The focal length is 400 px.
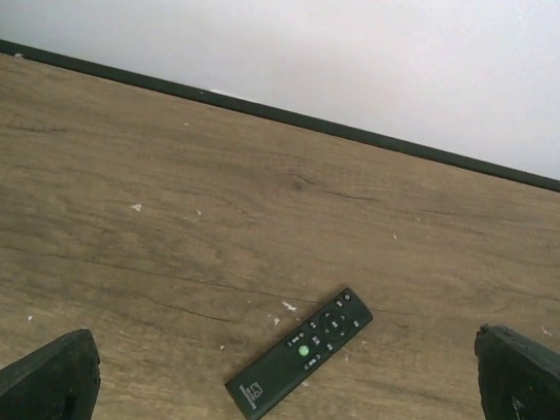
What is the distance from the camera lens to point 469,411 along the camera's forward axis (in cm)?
38.4

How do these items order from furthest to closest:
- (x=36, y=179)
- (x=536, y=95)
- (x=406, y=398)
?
(x=536, y=95) > (x=36, y=179) > (x=406, y=398)

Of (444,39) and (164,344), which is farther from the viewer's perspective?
(444,39)

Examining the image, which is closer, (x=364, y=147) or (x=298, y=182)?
(x=298, y=182)

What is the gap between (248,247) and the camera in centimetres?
42.0

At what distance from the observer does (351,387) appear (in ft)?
1.216

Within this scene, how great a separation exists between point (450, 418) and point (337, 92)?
38.4cm

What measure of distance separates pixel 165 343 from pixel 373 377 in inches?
7.66

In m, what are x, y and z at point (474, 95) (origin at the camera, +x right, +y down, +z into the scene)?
(0.241, -0.142, 0.493)

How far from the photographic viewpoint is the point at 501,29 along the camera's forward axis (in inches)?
16.42

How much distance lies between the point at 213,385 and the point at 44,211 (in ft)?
0.758

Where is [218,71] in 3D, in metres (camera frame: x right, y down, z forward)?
(-0.077, -0.175, 0.507)

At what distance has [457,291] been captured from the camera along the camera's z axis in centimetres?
44.8

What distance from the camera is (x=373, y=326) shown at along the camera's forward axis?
405 mm

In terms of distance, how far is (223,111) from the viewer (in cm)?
50.7

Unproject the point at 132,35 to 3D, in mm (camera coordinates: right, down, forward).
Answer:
(-176, -208, 477)

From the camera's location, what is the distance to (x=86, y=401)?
9.1cm

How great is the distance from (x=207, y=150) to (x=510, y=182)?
41.8 centimetres

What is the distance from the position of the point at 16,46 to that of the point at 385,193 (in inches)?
19.54

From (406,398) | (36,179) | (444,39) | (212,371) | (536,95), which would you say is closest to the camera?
(212,371)

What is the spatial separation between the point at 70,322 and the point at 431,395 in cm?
33.7

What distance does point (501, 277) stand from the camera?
18.59 inches

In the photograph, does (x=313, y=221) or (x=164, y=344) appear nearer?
(x=164, y=344)
